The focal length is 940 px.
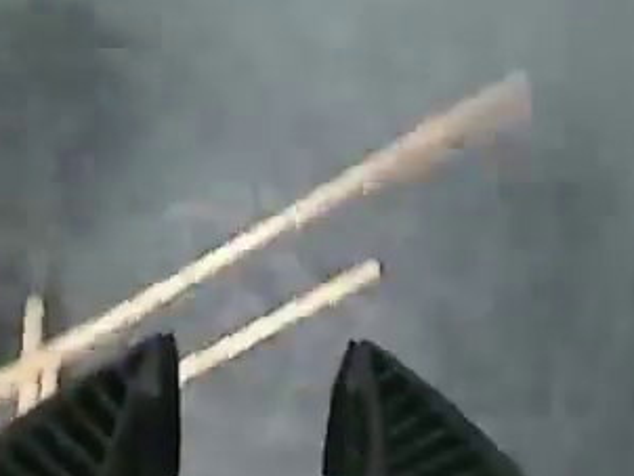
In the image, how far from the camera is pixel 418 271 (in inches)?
11.52

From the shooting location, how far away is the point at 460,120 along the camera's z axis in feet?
1.016

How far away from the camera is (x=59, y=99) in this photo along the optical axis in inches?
12.24

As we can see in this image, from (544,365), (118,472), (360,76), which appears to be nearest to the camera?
(118,472)

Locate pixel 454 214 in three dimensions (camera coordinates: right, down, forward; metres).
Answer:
(0.043, -0.007, 0.299)

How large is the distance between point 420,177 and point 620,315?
0.072m

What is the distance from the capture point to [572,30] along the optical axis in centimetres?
32.2

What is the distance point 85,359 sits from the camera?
28.4cm

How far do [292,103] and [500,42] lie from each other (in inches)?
2.86

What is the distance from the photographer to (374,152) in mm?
306

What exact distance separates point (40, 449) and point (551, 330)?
20.9cm

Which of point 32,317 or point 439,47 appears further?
point 439,47

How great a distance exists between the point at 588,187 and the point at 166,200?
13.3 centimetres

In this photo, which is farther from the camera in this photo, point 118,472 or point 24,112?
point 24,112

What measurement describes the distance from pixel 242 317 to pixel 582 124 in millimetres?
125

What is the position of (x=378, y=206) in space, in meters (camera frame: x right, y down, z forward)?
(0.019, -0.010, 0.300)

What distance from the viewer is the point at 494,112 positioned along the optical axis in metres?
0.311

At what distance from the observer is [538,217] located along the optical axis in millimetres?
299

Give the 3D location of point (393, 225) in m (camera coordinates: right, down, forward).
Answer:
(0.024, -0.004, 0.298)

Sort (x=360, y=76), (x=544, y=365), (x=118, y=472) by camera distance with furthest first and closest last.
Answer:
(x=360, y=76) > (x=544, y=365) > (x=118, y=472)

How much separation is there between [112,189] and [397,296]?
0.318 ft

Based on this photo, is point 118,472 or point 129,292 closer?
point 118,472

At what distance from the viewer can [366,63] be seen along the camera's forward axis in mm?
316
